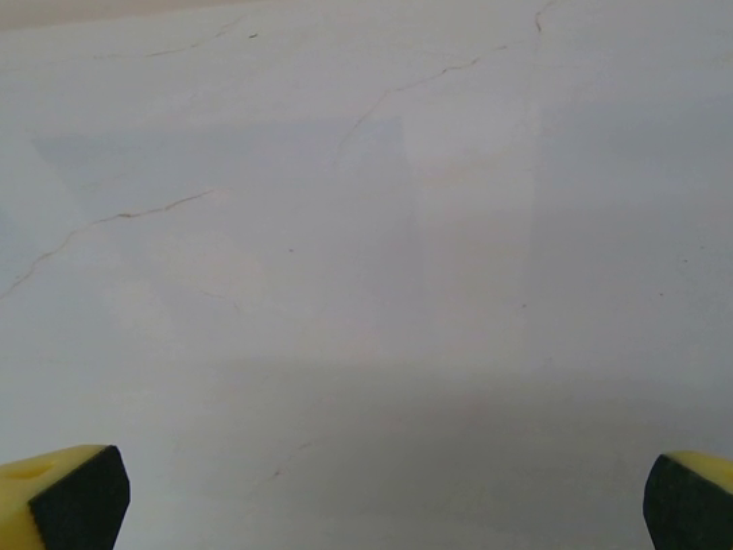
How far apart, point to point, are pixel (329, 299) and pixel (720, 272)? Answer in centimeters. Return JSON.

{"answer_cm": 14}

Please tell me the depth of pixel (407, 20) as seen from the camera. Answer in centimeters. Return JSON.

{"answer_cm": 34}

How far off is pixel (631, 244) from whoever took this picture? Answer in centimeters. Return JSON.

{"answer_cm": 20}

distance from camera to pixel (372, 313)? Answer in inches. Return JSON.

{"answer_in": 8}

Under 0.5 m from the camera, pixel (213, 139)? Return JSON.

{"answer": true}

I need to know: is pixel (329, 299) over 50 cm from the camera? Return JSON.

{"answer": false}

